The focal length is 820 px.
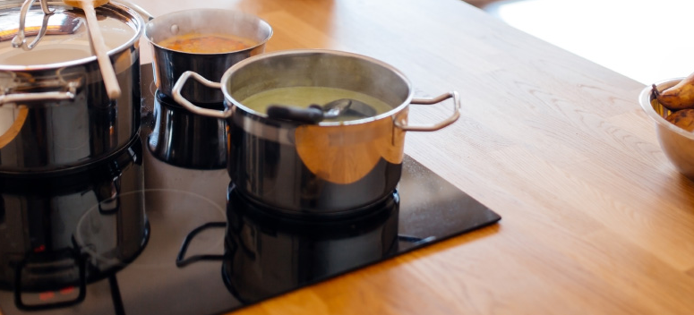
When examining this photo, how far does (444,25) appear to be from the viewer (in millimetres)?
1473

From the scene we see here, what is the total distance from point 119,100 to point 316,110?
254 mm

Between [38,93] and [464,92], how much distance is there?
0.62m

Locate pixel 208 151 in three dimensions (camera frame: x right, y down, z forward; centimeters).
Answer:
(-16, -1, 97)

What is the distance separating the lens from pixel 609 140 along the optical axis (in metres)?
1.07

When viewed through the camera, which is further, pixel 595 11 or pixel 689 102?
pixel 595 11

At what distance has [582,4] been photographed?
4081 millimetres

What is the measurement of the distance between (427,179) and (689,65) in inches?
113

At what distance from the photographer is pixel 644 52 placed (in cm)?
359

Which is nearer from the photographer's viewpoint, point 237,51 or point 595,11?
point 237,51

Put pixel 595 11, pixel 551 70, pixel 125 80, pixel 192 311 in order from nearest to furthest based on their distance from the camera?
pixel 192 311
pixel 125 80
pixel 551 70
pixel 595 11

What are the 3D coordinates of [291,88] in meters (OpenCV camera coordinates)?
(-0.06, -0.08, 0.92)

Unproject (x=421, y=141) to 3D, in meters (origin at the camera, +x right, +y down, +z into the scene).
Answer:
(0.09, -0.02, 1.03)

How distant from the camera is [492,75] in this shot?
1.26 metres

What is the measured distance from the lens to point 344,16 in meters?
1.51

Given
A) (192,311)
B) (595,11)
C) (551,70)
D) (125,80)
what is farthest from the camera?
(595,11)

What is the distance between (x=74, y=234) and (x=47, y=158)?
114mm

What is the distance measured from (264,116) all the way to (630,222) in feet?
1.33

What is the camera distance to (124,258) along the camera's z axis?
2.47 feet

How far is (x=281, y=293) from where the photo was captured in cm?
73

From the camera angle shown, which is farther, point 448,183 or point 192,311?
point 448,183

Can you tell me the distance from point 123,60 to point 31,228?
0.20m

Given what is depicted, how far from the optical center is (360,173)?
2.63 ft
